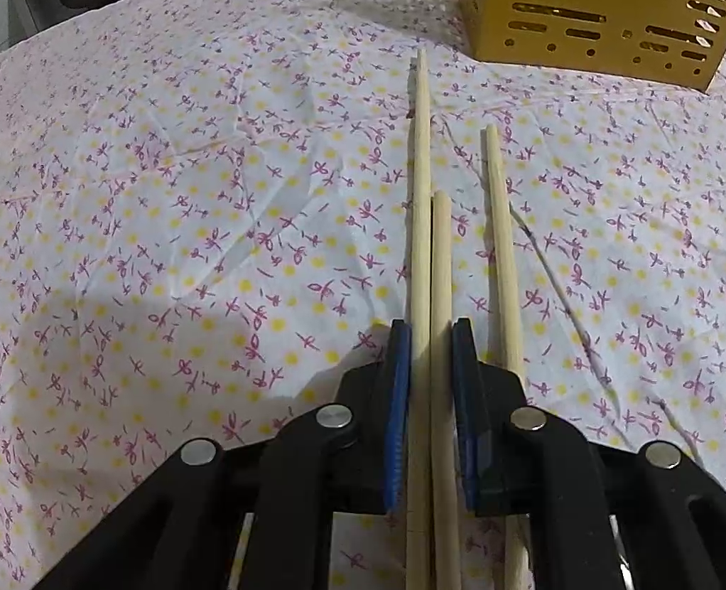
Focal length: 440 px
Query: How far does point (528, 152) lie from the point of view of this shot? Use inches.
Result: About 6.2 in
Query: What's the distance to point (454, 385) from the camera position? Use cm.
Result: About 9.8 cm
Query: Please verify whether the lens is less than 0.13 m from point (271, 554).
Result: Yes
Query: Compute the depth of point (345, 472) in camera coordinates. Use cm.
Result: About 7.2 cm
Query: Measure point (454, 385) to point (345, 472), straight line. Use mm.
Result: About 37 mm
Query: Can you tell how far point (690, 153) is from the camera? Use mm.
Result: About 156 mm
